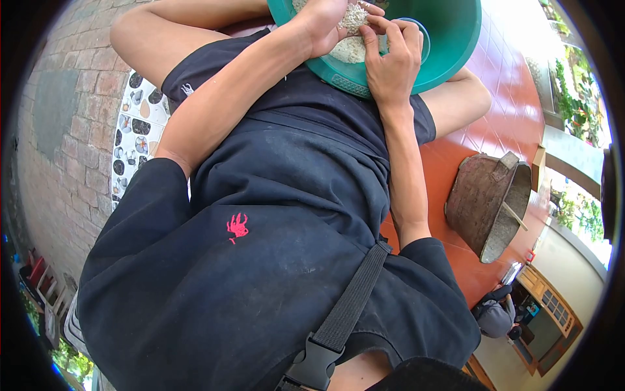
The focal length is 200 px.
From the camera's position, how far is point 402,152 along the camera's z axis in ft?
0.890

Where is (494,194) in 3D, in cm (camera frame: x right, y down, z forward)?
(48.1, -0.1, 35.8)

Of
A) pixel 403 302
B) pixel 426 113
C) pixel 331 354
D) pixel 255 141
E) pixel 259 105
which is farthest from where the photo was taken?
pixel 426 113

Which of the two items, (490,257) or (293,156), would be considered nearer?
(293,156)

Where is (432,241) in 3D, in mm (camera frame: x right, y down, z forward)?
(202, 77, 281)

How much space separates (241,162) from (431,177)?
0.520 metres

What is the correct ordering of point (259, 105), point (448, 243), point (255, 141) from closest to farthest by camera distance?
point (255, 141)
point (259, 105)
point (448, 243)

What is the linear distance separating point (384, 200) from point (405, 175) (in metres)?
0.068

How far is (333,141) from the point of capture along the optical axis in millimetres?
236

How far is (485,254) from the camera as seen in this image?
0.477 metres

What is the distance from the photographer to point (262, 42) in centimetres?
16.0

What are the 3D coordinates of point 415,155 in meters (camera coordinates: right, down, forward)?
(0.164, -0.060, 0.278)

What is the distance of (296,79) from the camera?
24.0 cm

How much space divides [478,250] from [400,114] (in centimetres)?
48.4

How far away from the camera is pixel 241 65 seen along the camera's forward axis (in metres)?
0.172

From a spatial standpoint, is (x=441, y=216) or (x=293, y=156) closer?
(x=293, y=156)

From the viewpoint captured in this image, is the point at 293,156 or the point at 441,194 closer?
the point at 293,156

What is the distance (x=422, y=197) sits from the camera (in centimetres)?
31.0

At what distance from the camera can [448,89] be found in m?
0.299

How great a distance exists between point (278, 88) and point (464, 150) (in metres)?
0.600

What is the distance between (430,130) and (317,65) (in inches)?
9.40

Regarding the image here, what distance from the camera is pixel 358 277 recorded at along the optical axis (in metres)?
0.180

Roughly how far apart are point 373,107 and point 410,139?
75mm
